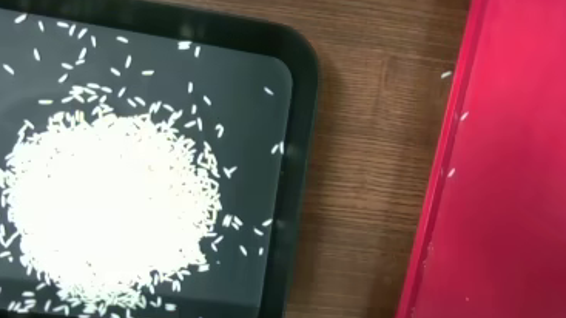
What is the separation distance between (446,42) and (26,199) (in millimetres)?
257

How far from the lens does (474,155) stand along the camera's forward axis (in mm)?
303

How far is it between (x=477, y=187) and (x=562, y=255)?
76mm

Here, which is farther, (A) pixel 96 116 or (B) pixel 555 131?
(B) pixel 555 131

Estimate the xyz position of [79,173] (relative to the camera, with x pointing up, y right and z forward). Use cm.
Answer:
(-0.9, -11.2, 28.6)

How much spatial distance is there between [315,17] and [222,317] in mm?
184

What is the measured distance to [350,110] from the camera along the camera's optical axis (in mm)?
298

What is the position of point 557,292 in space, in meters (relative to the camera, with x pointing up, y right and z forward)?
(-0.088, 0.181, 0.312)

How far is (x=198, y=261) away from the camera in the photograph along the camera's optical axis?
0.294m

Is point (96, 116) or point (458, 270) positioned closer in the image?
point (96, 116)

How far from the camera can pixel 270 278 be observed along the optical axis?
11.62 inches

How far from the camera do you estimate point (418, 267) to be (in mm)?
304

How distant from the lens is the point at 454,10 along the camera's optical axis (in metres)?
0.298

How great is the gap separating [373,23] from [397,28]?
0.014m

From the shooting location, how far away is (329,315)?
0.304 m

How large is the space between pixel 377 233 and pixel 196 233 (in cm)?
10.8

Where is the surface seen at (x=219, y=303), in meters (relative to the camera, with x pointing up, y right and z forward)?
(-0.086, -0.037, 0.297)

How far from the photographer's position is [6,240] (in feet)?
0.940

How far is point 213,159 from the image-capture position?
0.291m

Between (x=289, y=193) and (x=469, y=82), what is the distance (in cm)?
12.9
